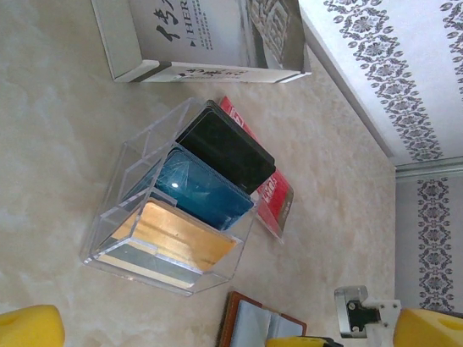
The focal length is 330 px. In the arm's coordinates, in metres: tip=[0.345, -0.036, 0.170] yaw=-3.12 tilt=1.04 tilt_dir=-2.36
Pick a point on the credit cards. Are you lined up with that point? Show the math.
Credit cards: pixel (189, 238)
Where the gripper would land if lowered straight down: (18, 291)
Offset right in the picture ≈ 0.093 m
Offset up in the picture ≈ 0.035 m
Picture right, in the arm's axes = (cos(yaw), sin(yaw)) = (cos(-3.12), sin(-3.12)) = (-1.000, -0.022)
Picture up, in the arm's axes = (-sin(yaw), cos(yaw)) = (0.022, -1.000)
Move = offset right × picture right + offset up × picture up = 0.093 × (-1.000, -0.022) + 0.035 × (0.022, -1.000) = (-0.092, -0.037) m
New position = tip + move = (0.345, -0.036) + (-0.092, -0.037) = (0.253, -0.073) m
Length of the move = √((-0.092)² + (-0.037)²) = 0.099 m
Lined up (within 0.02 m)? 0.099 ≥ 0.02, so no
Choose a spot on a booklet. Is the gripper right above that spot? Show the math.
Booklet: pixel (275, 196)
Where the gripper would land if lowered straight down: (18, 291)
Offset right in the picture ≈ 0.260 m
Offset up in the picture ≈ 0.095 m
Picture right, in the arm's axes = (cos(yaw), sin(yaw)) = (cos(-3.12), sin(-3.12)) = (-1.000, -0.022)
Picture up, in the arm's axes = (-sin(yaw), cos(yaw)) = (0.022, -1.000)
Move = offset right × picture right + offset up × picture up = 0.260 × (-1.000, -0.022) + 0.095 × (0.022, -1.000) = (-0.258, -0.101) m
New position = tip + move = (0.345, -0.036) + (-0.258, -0.101) = (0.087, -0.137) m
Length of the move = √((-0.258)² + (-0.101)²) = 0.277 m
Lined up (within 0.02 m)? 0.277 ≥ 0.02, so no
